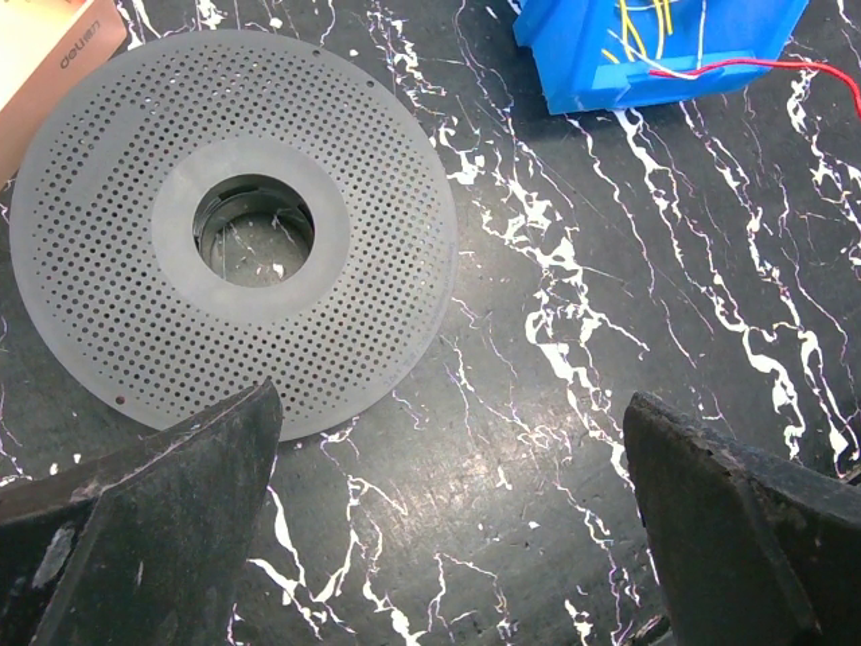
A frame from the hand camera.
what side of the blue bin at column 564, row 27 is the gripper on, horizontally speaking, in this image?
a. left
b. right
a.
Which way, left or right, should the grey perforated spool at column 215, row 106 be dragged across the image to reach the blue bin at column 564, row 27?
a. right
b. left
a.
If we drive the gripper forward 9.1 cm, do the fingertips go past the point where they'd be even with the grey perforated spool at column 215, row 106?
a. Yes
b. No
b.
